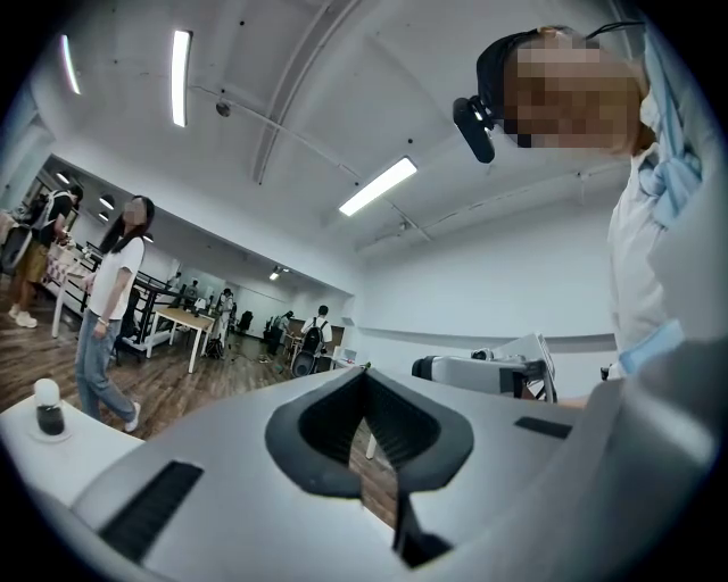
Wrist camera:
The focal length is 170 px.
<question>Depth estimate for the surface at (259, 163), please. Use metres. Roughly is fine. Return JSON.</question>
<answer>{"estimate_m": 2.1}</answer>
<question>Depth estimate for the surface at (474, 250), please. Use metres. Roughly is fine. Return JSON.</question>
<answer>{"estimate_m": 2.1}</answer>
<question>Depth estimate for the surface at (411, 254), please. Use metres. Roughly is fine. Return JSON.</question>
<answer>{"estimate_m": 3.0}</answer>
<question>Depth estimate for the surface at (250, 241), please. Use metres. Roughly is fine. Return JSON.</question>
<answer>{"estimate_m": 2.5}</answer>
<question>Depth estimate for the surface at (234, 234), please. Use metres. Roughly is fine. Return JSON.</question>
<answer>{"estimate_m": 2.3}</answer>
<question>Depth estimate for the surface at (455, 169), please. Use metres. Roughly is fine. Return JSON.</question>
<answer>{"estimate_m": 1.7}</answer>
<question>Range to the surface at (443, 218) (metres)? Roughly is fine. Return JSON.</question>
<answer>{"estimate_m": 2.1}</answer>
